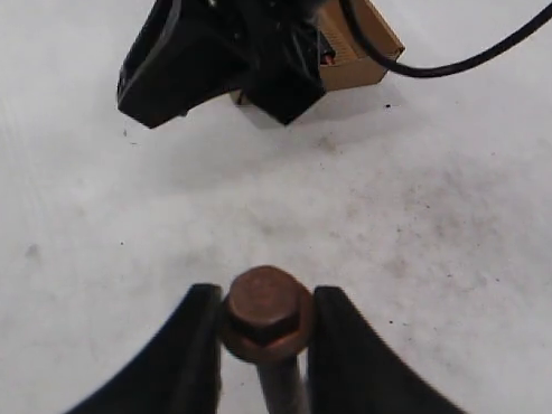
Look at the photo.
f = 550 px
Input: Is it the case that the surface at (232, 78) lies farther from the camera than the surface at (256, 197)? Write 1 for yes and 0 for no.
Output: 0
Input: Report the point-to-point distance between the surface at (256, 197) and the surface at (24, 162).
Output: About 14.8 cm.
Input: i need the depth for the surface at (125, 175)
Output: About 35.2 cm.
